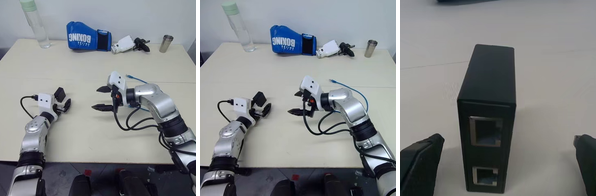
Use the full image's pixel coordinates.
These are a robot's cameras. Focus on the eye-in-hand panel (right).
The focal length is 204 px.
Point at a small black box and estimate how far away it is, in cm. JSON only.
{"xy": [488, 116], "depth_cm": 6.9}
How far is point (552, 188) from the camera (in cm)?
9.7
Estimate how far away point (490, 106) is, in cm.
6.6
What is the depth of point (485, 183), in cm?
9.0
